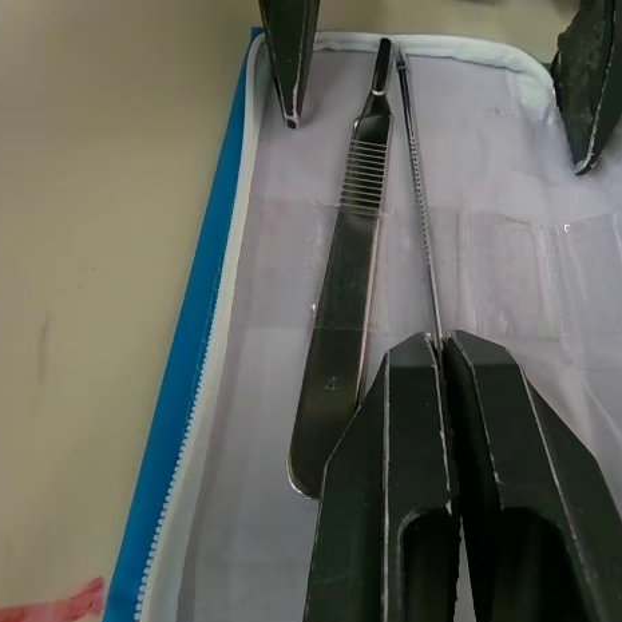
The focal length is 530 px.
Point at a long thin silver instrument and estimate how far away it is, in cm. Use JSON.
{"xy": [336, 351], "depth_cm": 11.2}
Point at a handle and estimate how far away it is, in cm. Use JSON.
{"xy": [383, 59], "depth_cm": 15.4}
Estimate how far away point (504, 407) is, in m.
0.07
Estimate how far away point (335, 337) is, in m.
0.11
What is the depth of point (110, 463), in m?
0.10
